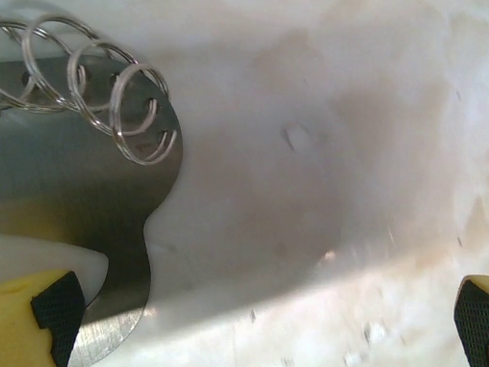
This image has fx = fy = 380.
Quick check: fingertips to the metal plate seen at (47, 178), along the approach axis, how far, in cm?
0.9 centimetres ahead.
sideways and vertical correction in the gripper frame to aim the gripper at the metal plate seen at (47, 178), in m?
Go 0.053 metres left and 0.027 metres up.
